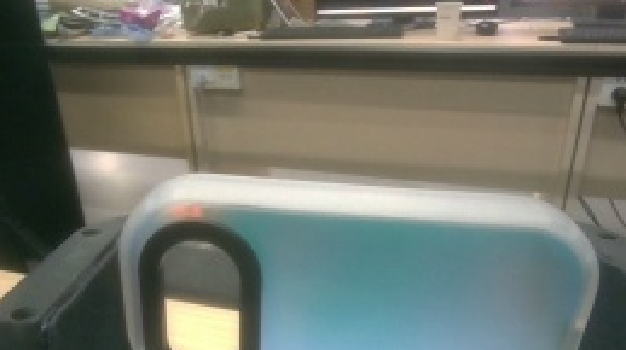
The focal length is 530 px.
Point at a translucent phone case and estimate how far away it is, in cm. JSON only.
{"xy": [419, 288], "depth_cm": 6.9}
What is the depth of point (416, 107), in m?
1.577
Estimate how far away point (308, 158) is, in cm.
175.3
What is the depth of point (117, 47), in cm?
127.7
